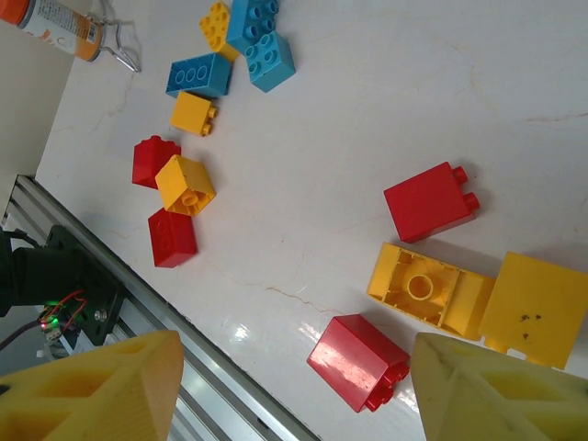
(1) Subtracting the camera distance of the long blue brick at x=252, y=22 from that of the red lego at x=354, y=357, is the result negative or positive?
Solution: negative
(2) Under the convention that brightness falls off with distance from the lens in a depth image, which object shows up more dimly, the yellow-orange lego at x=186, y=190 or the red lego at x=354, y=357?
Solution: the yellow-orange lego
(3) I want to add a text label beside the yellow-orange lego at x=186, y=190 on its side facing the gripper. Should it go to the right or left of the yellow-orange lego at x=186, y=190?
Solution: right
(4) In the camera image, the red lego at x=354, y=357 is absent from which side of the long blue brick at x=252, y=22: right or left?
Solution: left
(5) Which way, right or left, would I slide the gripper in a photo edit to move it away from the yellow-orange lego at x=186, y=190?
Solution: right
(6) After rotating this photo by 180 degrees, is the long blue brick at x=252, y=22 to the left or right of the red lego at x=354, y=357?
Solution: right
